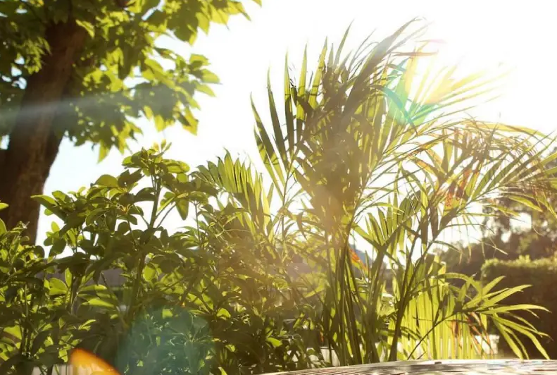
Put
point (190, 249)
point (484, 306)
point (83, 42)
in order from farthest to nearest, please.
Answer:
point (83, 42) → point (484, 306) → point (190, 249)

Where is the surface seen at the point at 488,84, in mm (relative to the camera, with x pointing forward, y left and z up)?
(1791, -742, 362)

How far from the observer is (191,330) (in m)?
1.58

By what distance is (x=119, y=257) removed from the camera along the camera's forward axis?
1500mm

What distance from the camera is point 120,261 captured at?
1686mm

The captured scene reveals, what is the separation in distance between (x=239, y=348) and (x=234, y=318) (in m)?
0.12

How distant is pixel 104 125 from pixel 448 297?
11.7 feet

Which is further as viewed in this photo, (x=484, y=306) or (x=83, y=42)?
(x=83, y=42)

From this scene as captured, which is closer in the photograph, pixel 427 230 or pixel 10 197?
pixel 427 230

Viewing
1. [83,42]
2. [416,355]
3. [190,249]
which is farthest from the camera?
[83,42]

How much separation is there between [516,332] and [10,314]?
6.05 metres

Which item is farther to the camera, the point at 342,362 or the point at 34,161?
the point at 34,161

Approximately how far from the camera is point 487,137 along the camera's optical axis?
1.83m

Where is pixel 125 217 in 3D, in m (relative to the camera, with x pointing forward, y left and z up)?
(1.58, 0.48, -0.09)

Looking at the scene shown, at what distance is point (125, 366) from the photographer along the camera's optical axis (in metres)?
1.47

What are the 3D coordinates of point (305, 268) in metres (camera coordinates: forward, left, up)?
(2.44, -0.13, -0.39)

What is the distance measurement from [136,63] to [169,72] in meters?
0.61

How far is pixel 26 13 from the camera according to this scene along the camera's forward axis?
4.16 m

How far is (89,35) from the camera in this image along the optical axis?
14.3ft

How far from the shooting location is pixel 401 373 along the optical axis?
87cm

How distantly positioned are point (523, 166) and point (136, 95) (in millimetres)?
3655

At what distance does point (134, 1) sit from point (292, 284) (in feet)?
10.9

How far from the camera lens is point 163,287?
1.77m
